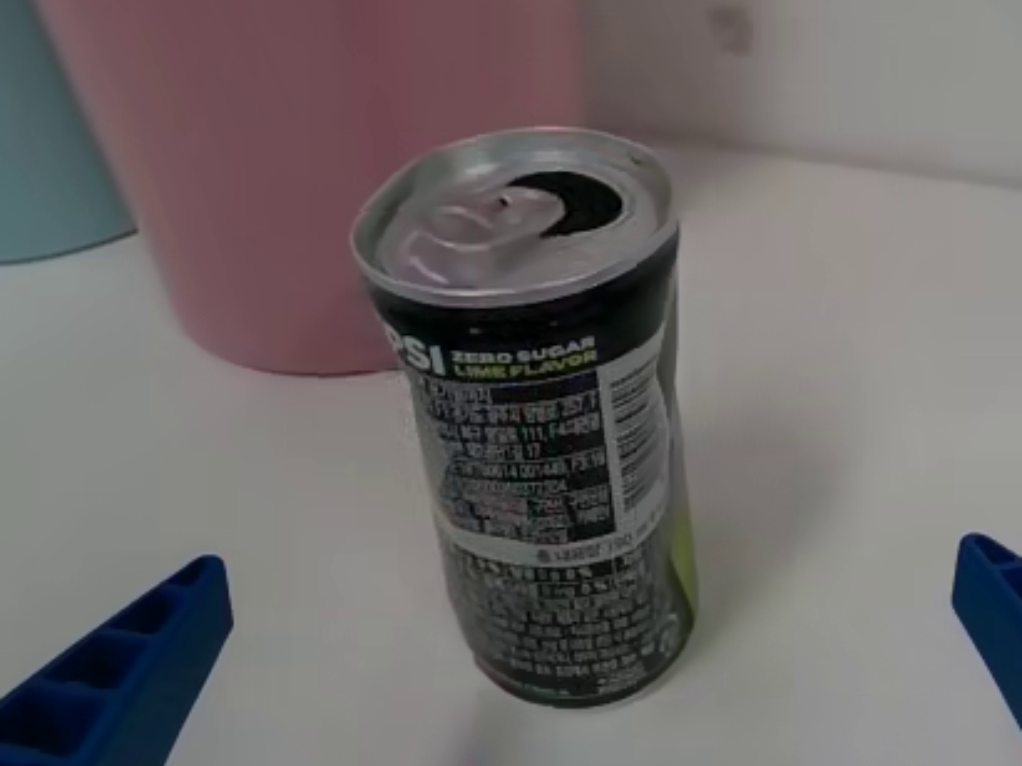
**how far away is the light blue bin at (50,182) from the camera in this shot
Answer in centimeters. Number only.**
35.5

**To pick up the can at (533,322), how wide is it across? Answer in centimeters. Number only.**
4.2

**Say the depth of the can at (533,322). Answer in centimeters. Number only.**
13.8

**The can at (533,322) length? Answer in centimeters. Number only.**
11.1

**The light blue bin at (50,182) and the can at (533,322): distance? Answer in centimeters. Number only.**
29.1

